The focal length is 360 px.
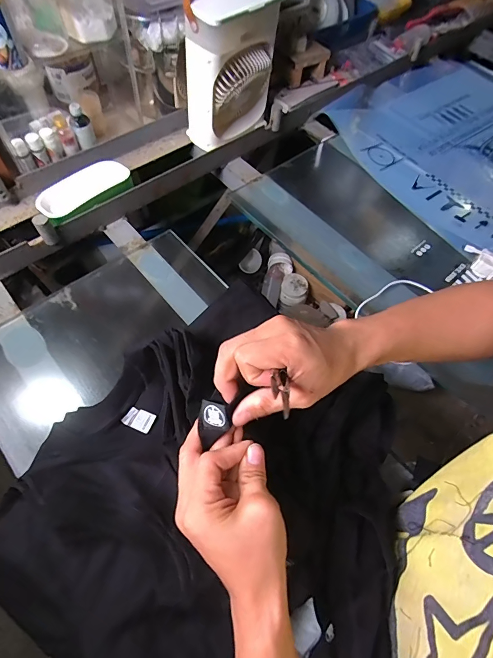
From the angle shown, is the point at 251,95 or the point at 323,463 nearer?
the point at 323,463

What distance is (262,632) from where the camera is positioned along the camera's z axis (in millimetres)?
250

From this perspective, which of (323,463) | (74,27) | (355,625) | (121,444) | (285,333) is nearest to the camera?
(285,333)

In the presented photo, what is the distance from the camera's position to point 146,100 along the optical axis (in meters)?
0.812

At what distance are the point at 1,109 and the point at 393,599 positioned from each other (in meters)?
0.986

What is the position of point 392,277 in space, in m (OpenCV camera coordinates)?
(0.268, -0.094, 0.655)

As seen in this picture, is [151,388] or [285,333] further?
[151,388]

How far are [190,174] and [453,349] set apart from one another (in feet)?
2.019

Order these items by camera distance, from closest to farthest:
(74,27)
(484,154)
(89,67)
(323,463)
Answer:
1. (323,463)
2. (74,27)
3. (89,67)
4. (484,154)

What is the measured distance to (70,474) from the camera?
0.424 m

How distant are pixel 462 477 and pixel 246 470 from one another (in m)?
0.223

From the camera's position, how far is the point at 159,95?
0.811 m

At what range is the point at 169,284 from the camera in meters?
0.636

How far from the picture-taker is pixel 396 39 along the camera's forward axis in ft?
3.490

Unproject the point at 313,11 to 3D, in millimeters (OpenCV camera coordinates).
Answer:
(171, -802, 902)

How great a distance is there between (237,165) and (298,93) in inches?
10.96

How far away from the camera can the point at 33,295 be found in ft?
4.809

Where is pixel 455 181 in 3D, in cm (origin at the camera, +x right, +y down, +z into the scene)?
(47.2, -33.2, 80.6)

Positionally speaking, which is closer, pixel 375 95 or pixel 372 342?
pixel 372 342

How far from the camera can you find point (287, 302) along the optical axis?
1.396 metres

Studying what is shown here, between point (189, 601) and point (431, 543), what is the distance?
0.260 m

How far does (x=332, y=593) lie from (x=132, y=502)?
0.773 ft

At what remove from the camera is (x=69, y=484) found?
16.37 inches
